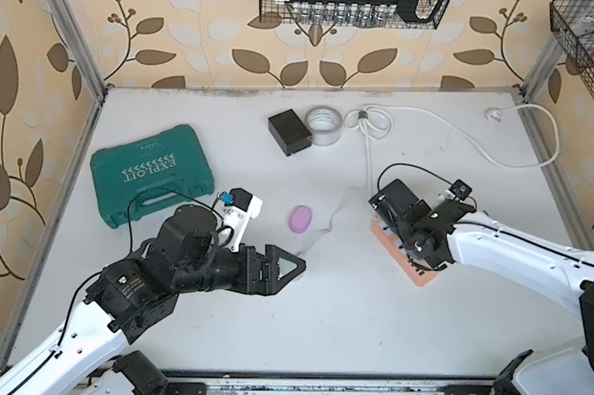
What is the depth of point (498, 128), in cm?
114.1
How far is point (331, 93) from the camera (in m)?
1.23
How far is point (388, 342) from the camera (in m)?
0.83
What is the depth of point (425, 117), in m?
1.16
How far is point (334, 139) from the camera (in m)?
1.11
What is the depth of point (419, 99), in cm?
121.5
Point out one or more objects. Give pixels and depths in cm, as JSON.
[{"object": "black box", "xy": [293, 136], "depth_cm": 107.9}, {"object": "clear tape roll", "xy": [325, 123], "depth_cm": 114.8}]
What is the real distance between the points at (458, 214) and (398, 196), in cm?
10.5
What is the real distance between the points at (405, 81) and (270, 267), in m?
0.79
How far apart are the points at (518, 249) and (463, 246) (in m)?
0.07
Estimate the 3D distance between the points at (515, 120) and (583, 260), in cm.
75.2
